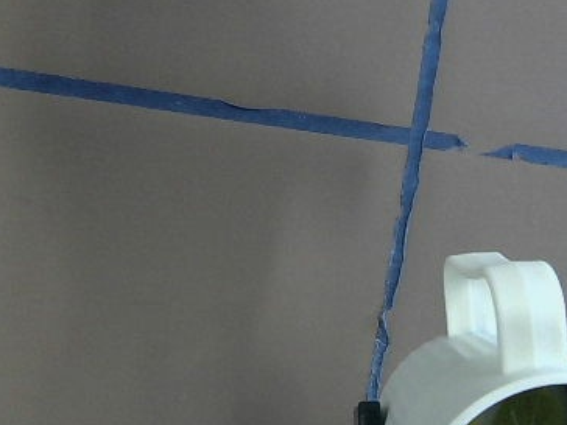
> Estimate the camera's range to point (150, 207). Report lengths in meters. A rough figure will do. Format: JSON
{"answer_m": 0.41}
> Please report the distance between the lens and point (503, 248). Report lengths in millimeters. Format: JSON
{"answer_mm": 430}
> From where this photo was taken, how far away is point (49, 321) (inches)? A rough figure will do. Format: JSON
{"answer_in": 16}
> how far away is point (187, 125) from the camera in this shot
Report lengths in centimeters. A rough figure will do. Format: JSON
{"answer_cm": 40}
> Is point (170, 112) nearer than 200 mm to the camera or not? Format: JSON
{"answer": false}
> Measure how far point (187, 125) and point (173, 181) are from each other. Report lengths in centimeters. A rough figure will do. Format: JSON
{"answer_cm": 3}
